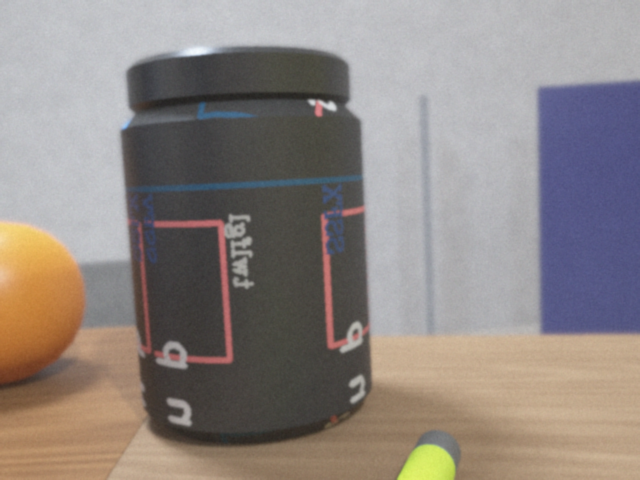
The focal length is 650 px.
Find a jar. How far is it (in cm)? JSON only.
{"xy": [247, 241], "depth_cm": 18.3}
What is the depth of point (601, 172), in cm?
275.7
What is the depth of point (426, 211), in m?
2.663
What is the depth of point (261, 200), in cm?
18.2
